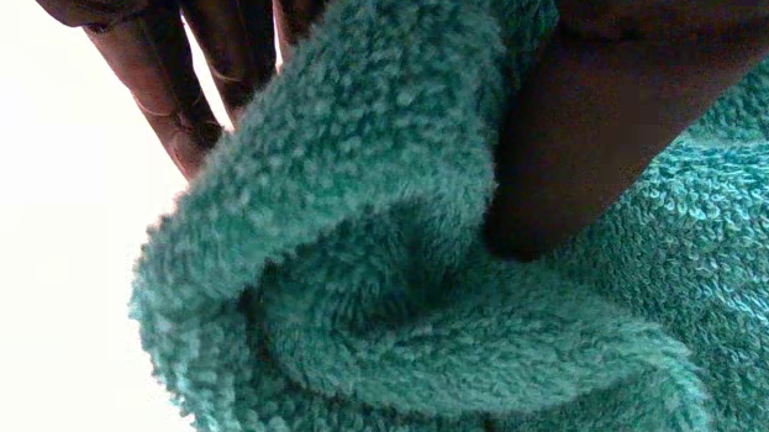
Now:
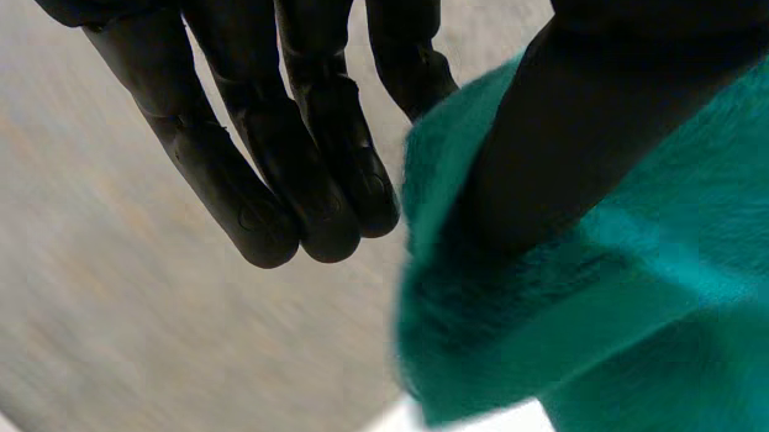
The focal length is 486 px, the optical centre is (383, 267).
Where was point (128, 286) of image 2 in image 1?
out of view
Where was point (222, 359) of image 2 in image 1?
out of view
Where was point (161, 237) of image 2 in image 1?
out of view
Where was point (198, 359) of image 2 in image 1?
out of view
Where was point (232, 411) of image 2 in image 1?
out of view
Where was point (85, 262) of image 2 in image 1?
out of view
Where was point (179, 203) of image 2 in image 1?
out of view
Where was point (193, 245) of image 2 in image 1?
out of view
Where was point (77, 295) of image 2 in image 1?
out of view
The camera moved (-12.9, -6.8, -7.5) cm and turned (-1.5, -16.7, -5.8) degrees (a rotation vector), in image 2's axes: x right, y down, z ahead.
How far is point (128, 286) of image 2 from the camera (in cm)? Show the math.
Same point in image 1: out of view, so can't triangulate
Depth by eye ≈ 61.9 cm
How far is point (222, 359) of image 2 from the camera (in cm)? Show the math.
Same point in image 1: out of view, so can't triangulate
Depth by eye ≈ 66.5 cm
